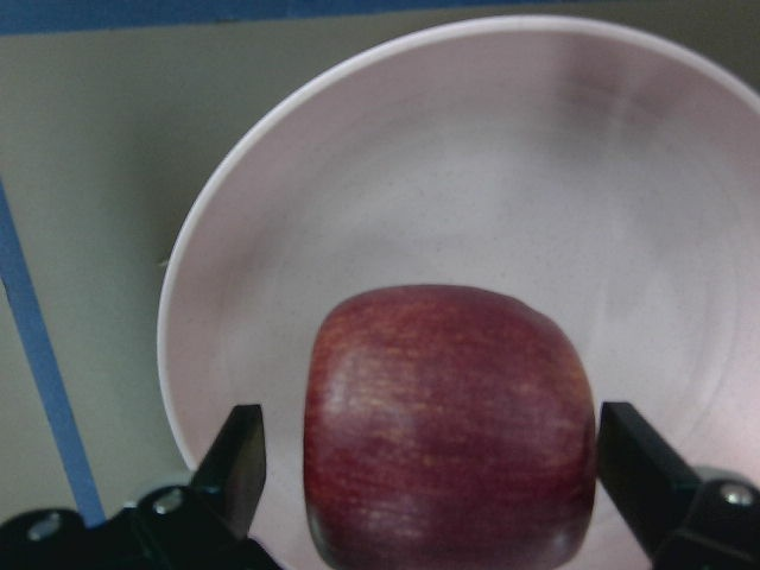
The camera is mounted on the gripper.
Only counting the approach direction, the plate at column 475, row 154 is forward of the fingertip plane by 1.4 cm.
The distance from the fingertips to the apple is 4.8 cm.
With the gripper as reference, the plate sits to the right.
Judging by the wrist camera, the tool tip reaches alignment with the plate by moving up.
